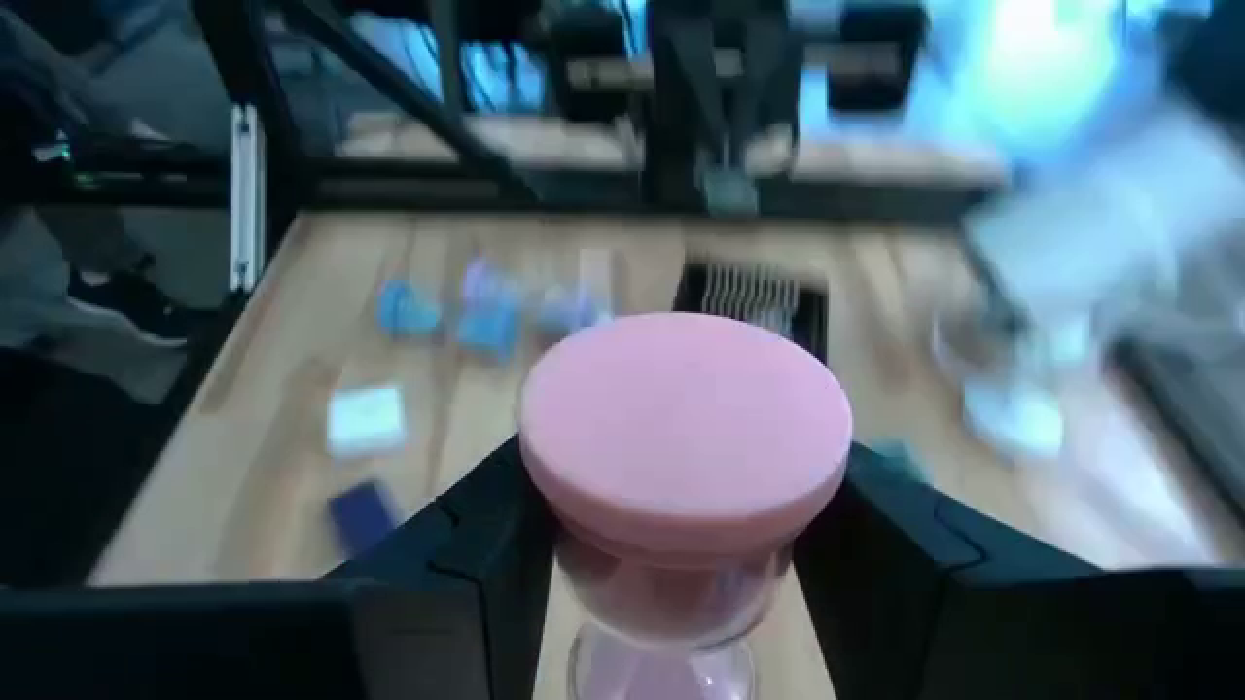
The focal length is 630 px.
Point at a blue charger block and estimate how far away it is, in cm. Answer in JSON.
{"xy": [409, 312], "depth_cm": 49.2}
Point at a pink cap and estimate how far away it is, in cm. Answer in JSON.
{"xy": [685, 417], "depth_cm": 7.7}
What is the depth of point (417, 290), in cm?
51.0
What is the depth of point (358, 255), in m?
0.563
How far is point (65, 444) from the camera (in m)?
0.422
